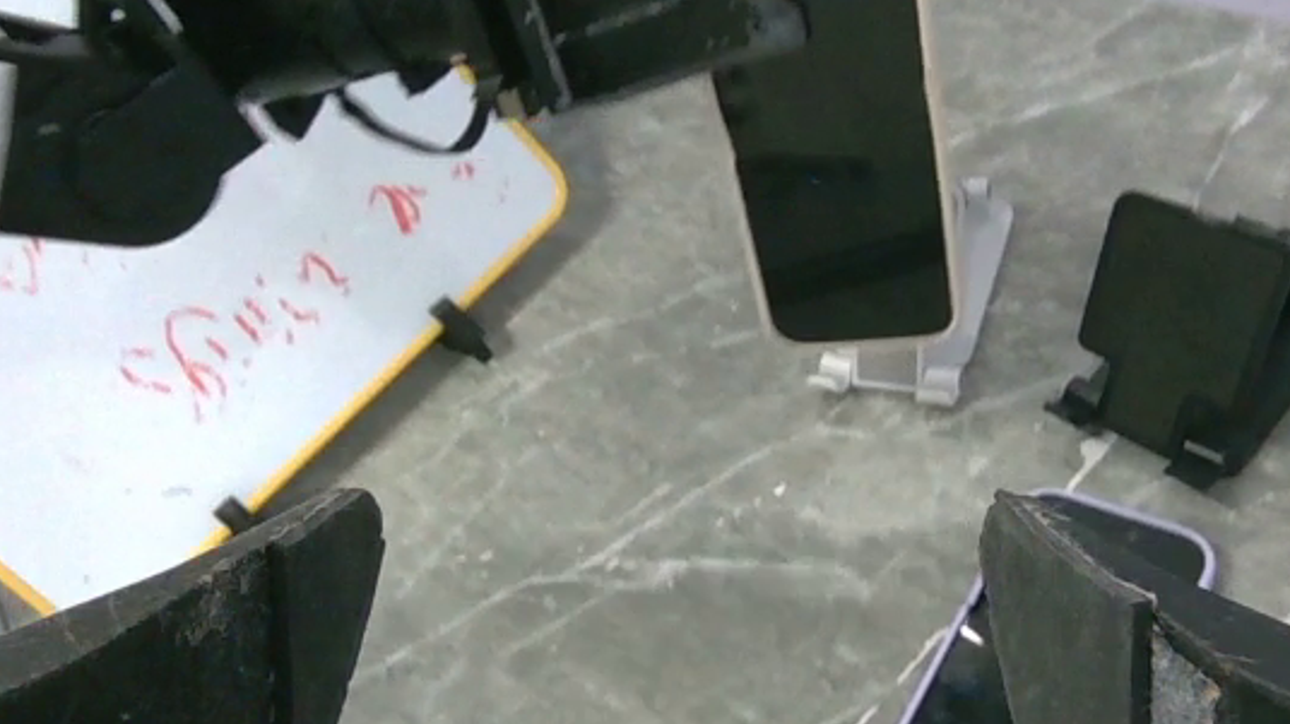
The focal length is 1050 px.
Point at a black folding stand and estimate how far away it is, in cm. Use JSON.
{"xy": [1228, 301], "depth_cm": 36.9}
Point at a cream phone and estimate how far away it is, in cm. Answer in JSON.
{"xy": [831, 109], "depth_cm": 35.3}
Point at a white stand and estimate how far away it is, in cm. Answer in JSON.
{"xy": [838, 378], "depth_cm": 48.2}
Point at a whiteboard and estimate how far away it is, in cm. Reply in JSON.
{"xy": [73, 390], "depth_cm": 50.6}
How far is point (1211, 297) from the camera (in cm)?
37.3
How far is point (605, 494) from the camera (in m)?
0.497
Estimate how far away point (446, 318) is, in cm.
56.8
